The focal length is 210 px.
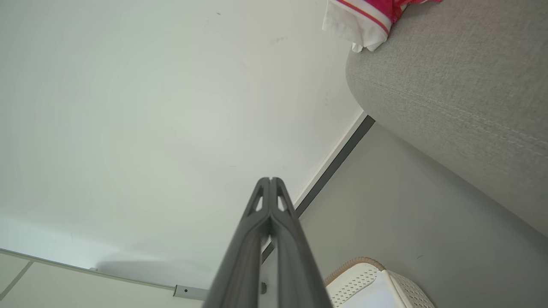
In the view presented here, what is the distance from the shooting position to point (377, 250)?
564 millimetres

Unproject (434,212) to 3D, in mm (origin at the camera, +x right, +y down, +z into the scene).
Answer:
(374, 98, 470)

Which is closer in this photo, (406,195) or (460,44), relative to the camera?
(460,44)

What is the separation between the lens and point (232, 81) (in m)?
0.620

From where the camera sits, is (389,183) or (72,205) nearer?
(389,183)

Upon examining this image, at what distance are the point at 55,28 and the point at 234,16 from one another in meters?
0.464

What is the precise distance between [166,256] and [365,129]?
1.047 m

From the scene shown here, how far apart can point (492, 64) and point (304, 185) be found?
0.721 m

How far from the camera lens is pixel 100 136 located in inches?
26.09

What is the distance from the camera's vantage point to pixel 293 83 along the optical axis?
0.644 meters

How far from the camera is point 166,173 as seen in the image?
2.494 ft

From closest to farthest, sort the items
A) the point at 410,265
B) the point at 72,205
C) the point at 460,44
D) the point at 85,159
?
the point at 460,44
the point at 410,265
the point at 85,159
the point at 72,205

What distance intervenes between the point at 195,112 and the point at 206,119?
1.63 inches

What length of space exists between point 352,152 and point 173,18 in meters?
0.694

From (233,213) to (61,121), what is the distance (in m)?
0.658

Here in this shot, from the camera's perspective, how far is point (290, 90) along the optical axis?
654 mm

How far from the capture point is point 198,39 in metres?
0.553

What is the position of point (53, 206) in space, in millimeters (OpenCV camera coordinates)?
(-862, 145, 782)

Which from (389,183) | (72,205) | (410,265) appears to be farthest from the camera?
(72,205)

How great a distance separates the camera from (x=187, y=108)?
648mm

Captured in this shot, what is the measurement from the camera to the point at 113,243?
3.003ft

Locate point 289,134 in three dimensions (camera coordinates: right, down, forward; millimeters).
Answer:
(56, -125, 732)

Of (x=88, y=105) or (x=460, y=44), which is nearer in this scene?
(x=460, y=44)
